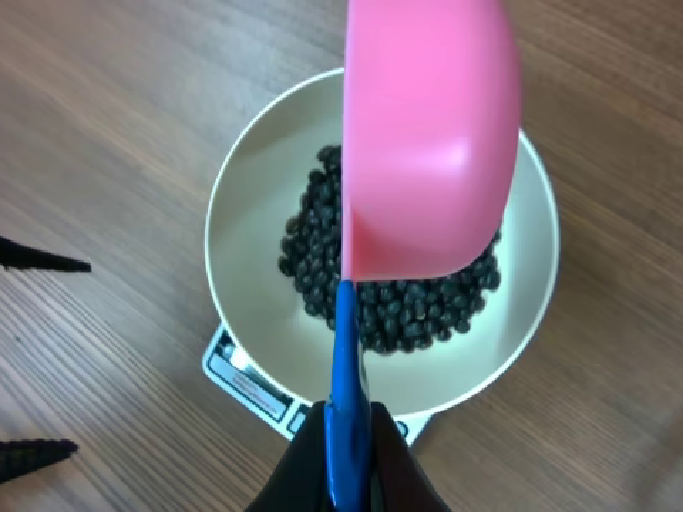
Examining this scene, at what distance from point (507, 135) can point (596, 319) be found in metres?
0.237

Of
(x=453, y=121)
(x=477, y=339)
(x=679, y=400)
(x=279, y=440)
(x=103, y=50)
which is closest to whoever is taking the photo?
(x=453, y=121)

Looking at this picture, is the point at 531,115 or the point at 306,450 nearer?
the point at 306,450

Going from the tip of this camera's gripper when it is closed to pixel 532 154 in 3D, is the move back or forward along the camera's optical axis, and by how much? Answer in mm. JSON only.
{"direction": "forward", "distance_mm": 102}

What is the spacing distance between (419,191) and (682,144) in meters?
0.265

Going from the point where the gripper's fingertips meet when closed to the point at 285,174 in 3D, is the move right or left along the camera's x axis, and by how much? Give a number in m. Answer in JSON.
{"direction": "left", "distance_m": 0.034}

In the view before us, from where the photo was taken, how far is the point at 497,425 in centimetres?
29.9

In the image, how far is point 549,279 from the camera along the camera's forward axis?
19.4 cm

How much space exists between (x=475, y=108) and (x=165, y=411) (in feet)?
1.153

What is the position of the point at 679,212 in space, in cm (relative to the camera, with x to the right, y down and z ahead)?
(20.5, -2.6, 27.3)

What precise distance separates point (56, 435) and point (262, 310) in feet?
0.869

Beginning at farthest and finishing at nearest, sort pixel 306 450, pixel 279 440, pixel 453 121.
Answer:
pixel 279 440
pixel 453 121
pixel 306 450

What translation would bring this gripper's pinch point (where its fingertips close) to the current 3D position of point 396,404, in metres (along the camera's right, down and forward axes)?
(0.025, 0.037, 0.128)

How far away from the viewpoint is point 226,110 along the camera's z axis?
13.78 inches

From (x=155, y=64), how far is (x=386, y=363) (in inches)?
11.51

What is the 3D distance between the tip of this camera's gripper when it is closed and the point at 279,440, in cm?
26.8

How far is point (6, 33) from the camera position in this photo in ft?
1.324

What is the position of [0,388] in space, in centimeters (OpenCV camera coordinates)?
(-29.7, 11.6, 40.6)

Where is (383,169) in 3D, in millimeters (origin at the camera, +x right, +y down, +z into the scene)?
(9, -18, 95)

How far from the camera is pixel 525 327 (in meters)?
0.200

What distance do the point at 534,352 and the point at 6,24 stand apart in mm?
504

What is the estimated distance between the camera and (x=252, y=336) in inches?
9.53

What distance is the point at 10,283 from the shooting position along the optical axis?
0.403 meters

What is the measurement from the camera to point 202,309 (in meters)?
0.355

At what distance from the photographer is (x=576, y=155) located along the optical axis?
288mm

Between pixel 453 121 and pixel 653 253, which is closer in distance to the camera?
pixel 453 121

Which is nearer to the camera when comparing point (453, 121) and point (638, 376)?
point (453, 121)
